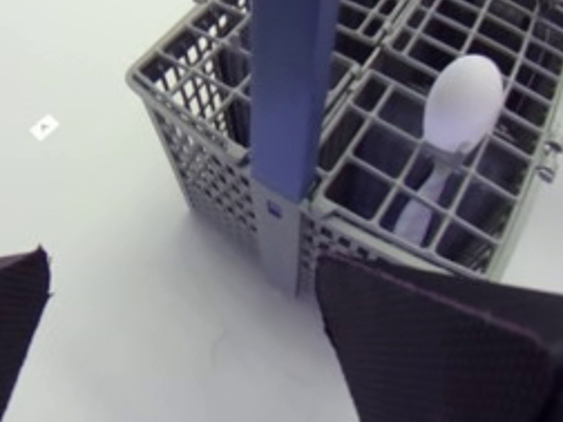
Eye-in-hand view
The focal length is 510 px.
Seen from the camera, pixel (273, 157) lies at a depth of 16 centimetres.
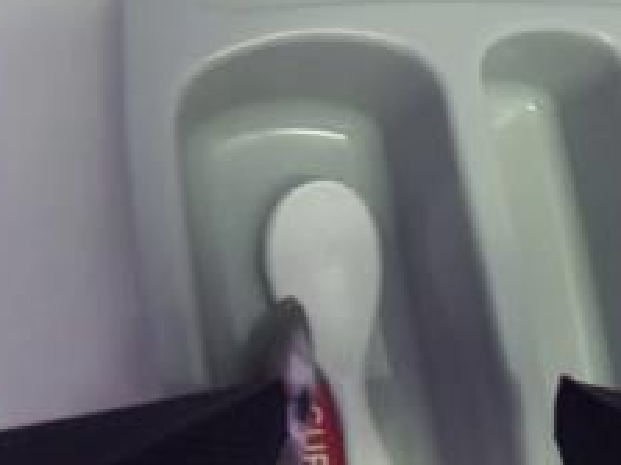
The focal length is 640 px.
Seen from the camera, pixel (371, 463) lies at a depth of 14 centimetres.
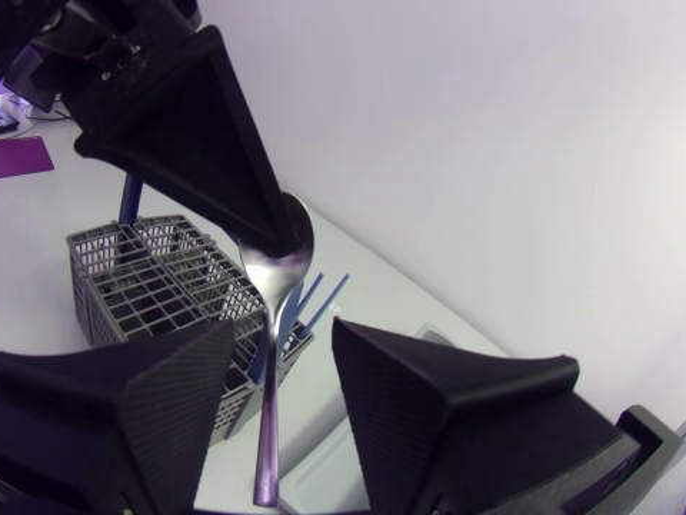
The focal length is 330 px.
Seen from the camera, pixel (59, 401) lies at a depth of 3 centimetres.
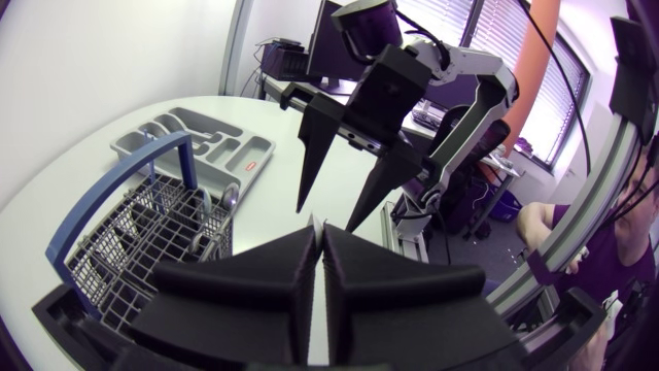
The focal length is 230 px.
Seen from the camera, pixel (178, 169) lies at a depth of 47 centimetres.
